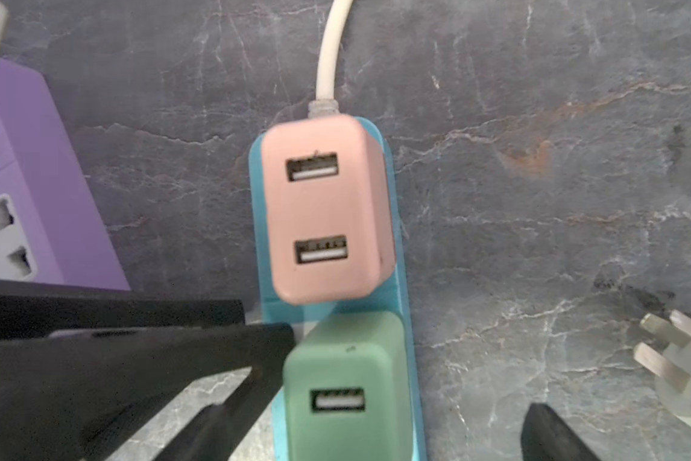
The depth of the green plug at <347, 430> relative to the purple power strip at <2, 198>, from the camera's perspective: closer.
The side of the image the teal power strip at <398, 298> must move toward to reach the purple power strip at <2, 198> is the left.
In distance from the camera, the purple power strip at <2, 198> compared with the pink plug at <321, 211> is farther.
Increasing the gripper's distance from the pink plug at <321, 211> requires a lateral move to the right.
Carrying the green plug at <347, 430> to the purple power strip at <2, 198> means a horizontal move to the left in the frame.
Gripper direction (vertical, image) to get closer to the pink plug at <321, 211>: up.
